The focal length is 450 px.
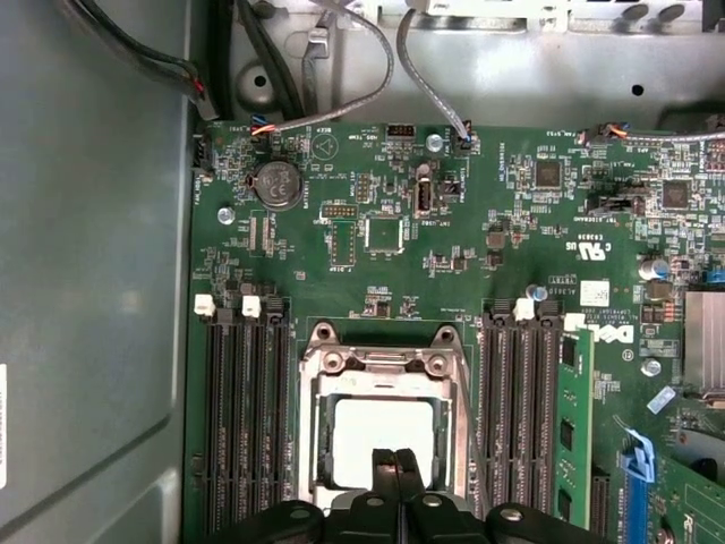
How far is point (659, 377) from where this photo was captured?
0.201m

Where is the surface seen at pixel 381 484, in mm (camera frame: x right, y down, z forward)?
(5, 57, 123)

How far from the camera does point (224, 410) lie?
20.3cm

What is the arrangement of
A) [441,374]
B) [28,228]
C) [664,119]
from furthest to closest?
[664,119] → [441,374] → [28,228]

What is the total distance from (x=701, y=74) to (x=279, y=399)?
255mm

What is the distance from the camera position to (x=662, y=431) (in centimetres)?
20.1

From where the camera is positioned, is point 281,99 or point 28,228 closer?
point 28,228

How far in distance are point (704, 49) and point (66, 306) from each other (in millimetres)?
292

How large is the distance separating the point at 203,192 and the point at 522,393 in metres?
0.172

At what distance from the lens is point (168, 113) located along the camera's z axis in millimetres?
186

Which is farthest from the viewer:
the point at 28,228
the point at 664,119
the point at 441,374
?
the point at 664,119

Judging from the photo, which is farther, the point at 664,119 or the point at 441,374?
the point at 664,119

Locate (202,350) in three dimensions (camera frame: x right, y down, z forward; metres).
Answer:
(-0.074, 0.034, 0.205)

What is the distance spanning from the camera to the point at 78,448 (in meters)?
0.134

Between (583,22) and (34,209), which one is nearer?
(34,209)

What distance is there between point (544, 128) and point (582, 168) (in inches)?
0.99

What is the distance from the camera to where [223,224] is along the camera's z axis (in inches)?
8.12

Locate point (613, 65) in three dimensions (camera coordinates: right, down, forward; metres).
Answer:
(0.123, -0.104, 0.217)

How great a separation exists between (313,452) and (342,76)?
0.181 metres

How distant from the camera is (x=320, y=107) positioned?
223mm

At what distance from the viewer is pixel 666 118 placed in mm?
216

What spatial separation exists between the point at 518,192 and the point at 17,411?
196 mm

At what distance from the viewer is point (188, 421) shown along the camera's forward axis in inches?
8.04
